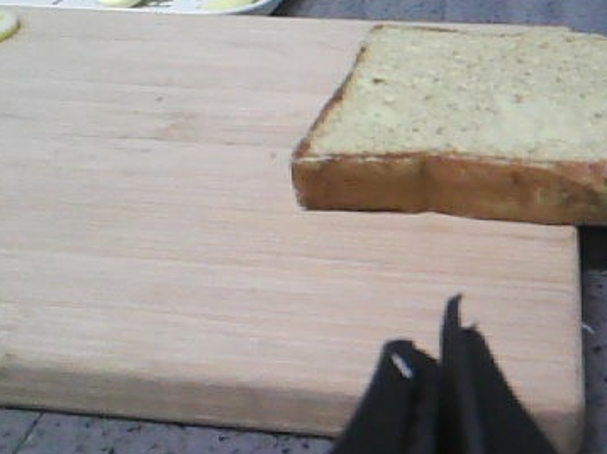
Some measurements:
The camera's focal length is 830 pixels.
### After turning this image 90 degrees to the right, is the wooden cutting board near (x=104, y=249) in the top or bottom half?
top

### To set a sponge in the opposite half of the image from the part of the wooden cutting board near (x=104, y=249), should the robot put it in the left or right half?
right

